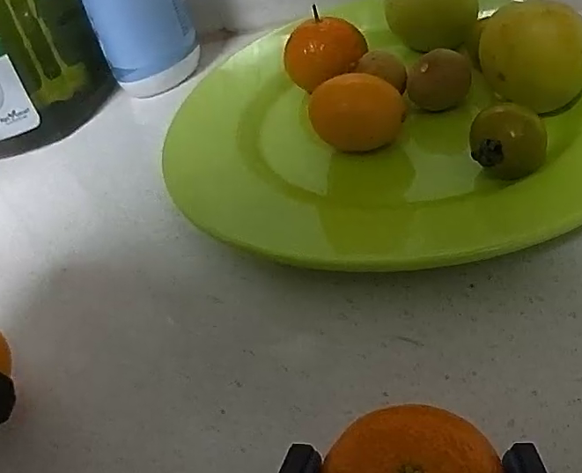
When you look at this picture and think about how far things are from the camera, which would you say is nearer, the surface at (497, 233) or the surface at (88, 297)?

The surface at (497, 233)

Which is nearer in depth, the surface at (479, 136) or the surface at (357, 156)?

The surface at (479, 136)

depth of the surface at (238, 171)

9.0 inches

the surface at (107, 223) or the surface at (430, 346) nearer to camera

The surface at (430, 346)

